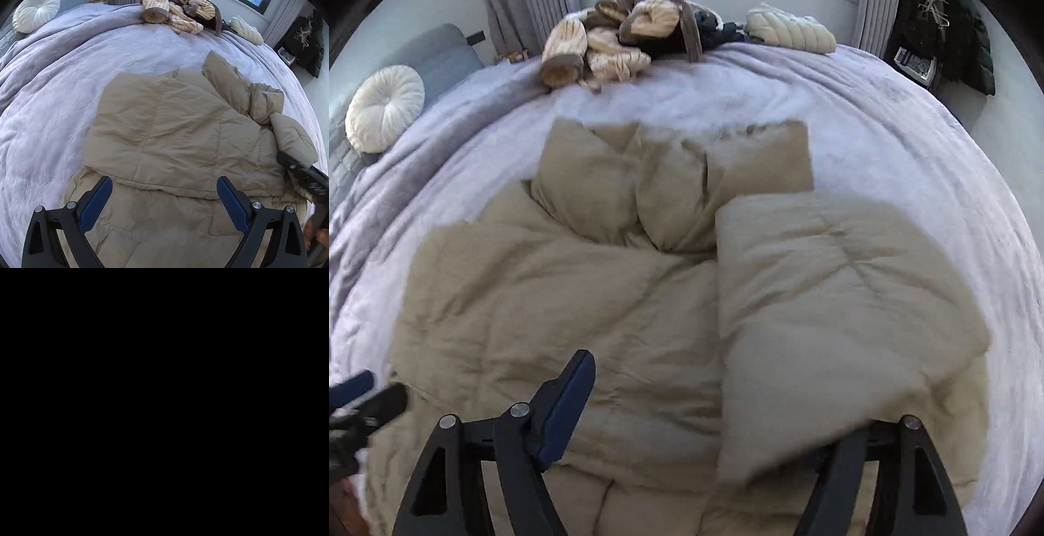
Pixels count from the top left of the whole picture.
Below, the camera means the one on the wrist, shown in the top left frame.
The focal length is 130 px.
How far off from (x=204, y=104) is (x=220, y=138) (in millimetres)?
54

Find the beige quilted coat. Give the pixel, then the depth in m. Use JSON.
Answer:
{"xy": [174, 130], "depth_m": 0.174}

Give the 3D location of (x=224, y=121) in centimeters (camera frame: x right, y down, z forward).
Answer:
(8.9, -1.9, 18.4)

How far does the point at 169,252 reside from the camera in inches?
4.43

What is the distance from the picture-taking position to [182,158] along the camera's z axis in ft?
0.53

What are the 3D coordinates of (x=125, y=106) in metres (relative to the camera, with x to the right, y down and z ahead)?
(-0.054, -0.038, 0.176)

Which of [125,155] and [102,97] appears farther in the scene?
[102,97]

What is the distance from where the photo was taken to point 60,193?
0.465 feet

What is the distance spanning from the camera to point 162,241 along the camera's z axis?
4.72 inches

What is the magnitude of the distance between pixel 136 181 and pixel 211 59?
0.843 ft

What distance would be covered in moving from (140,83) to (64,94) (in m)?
0.20

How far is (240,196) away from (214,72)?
0.728ft

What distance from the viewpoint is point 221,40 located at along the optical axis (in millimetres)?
466

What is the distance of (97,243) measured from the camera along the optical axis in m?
0.10

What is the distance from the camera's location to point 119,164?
0.495 feet

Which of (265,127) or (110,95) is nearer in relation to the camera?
(110,95)

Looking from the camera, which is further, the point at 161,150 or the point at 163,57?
the point at 163,57

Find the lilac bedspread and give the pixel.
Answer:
[45, 99]

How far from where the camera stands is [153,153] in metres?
0.16
